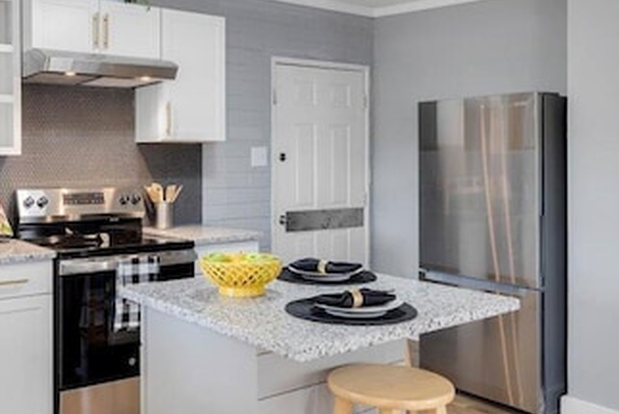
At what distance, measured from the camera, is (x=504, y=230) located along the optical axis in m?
4.00

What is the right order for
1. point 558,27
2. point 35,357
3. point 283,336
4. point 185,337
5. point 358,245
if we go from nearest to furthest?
point 283,336
point 185,337
point 35,357
point 558,27
point 358,245

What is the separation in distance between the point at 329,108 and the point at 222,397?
11.3 feet

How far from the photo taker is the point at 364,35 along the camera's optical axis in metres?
5.43

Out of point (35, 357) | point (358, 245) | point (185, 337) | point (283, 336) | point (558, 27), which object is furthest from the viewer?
point (358, 245)

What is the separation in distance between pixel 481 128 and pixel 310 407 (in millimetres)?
2421

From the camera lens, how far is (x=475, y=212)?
13.5ft

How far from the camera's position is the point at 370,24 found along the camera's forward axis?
5475mm

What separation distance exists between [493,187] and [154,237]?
72.6 inches

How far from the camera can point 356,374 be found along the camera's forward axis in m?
2.05

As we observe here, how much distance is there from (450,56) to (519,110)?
4.21 feet

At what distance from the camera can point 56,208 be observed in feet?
12.2

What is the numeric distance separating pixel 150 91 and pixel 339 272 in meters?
2.03

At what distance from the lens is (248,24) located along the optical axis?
466 cm

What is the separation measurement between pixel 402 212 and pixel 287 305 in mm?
3365

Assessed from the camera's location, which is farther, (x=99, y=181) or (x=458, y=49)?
(x=458, y=49)

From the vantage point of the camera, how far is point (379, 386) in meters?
1.99

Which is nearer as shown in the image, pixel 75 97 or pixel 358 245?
pixel 75 97

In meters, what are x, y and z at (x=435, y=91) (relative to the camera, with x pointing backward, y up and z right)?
(-5.16, 0.82, 0.87)

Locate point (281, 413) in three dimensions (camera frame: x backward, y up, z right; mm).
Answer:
(-1992, -559, -81)

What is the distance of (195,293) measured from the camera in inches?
87.1

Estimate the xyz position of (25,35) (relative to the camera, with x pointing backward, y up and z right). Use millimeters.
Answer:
(-3375, 853, -1412)

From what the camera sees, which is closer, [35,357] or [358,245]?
[35,357]
